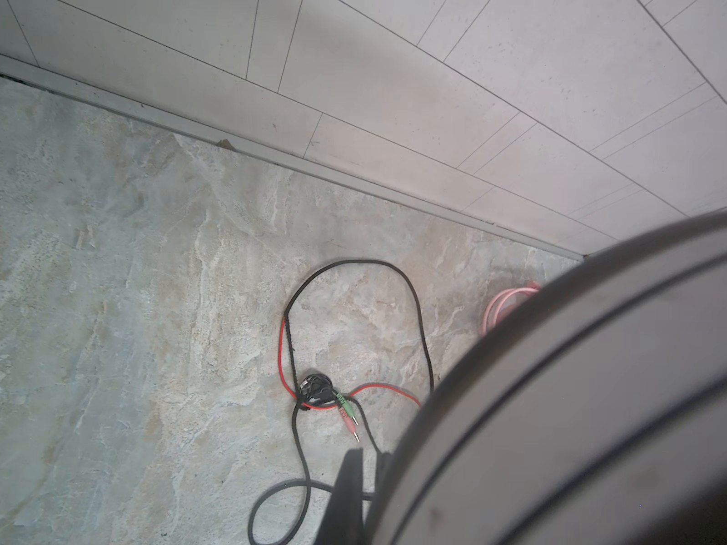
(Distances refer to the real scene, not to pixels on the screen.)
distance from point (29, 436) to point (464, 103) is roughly 56.0cm
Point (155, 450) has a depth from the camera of 28.9cm.
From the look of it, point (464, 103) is 41.0cm from the camera.
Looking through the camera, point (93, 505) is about 25.8cm away.
